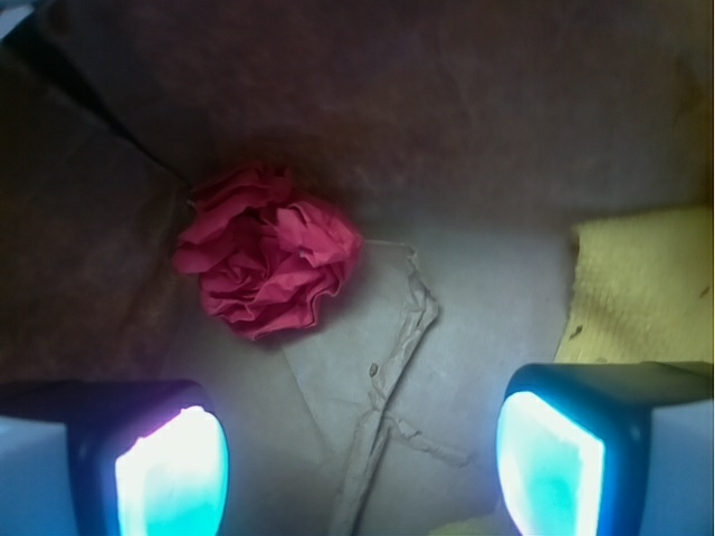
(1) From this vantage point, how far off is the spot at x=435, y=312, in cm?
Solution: 12.6 cm
